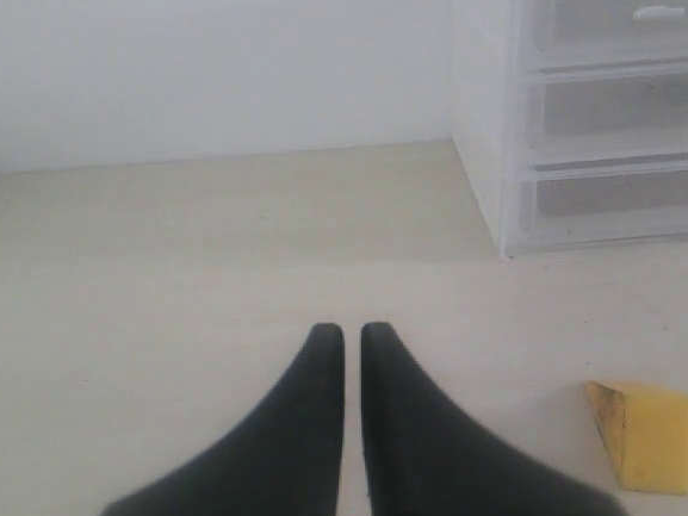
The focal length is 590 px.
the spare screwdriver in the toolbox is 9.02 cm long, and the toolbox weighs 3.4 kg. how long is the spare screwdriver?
the spare screwdriver is 9.02 cm long.
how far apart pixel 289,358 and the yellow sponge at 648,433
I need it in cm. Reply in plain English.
Roughly 20.9 cm in a straight line.
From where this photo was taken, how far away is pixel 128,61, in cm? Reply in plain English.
Somewhere near 60.1 cm.
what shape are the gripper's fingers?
they're wide at the bottom and taper up to narrow, rounded tips.
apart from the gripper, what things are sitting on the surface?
a white drawer unit and a yellow block
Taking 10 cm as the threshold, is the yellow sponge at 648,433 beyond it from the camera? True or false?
true
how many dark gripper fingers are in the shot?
two
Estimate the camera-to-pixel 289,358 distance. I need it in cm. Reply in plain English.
Roughly 38.8 cm.
